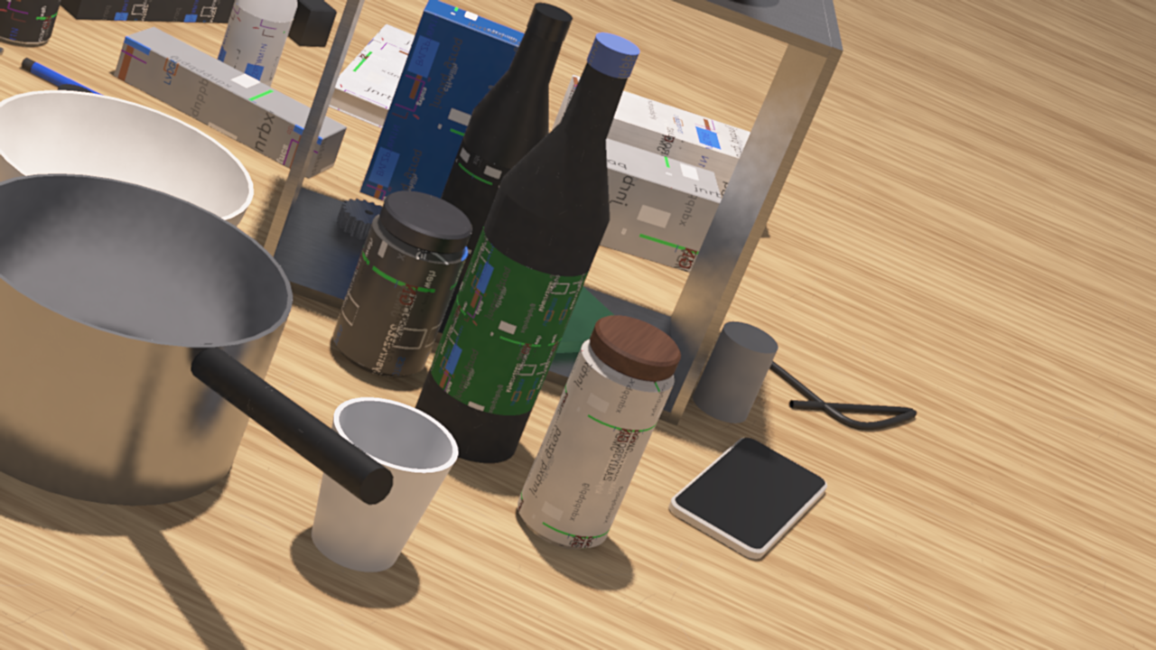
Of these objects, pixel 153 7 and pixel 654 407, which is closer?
pixel 654 407

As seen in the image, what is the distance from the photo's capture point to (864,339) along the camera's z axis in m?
1.951

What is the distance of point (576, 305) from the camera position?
175.8 cm

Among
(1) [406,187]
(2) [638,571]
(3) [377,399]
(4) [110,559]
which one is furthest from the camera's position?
(1) [406,187]

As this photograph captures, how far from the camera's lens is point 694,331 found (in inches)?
66.71

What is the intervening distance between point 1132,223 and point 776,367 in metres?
0.835

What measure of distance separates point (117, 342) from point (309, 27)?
2.759ft

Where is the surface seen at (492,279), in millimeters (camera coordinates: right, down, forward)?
(-56, -30, 1475)

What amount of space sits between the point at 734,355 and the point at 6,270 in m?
0.551

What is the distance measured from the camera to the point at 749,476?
1.635 meters

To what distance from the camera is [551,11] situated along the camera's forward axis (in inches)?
64.68

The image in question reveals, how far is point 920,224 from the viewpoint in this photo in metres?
2.256

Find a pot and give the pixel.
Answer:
[135, 390]

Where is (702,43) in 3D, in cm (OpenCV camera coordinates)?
(13.8, -31.3, 251.3)

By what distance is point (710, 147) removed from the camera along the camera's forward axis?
6.624 feet

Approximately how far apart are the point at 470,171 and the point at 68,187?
1.141 feet

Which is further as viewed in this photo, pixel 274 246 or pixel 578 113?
pixel 274 246

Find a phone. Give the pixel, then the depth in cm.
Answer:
(748,497), 160.6 cm

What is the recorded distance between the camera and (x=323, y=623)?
4.283ft
